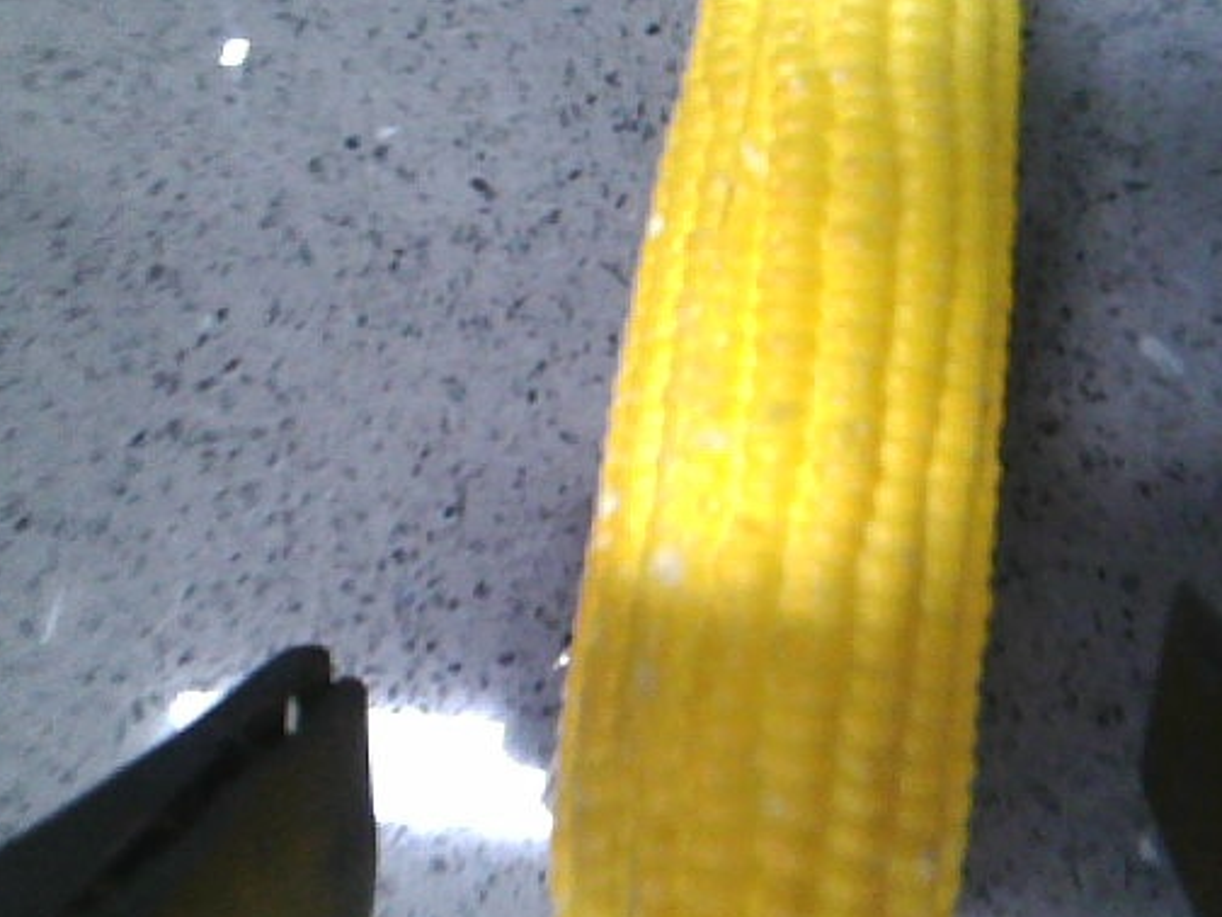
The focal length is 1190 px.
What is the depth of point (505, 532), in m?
0.18
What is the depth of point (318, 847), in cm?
10.4
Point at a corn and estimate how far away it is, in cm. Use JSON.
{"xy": [767, 758], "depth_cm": 13.3}
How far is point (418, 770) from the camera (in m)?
0.18
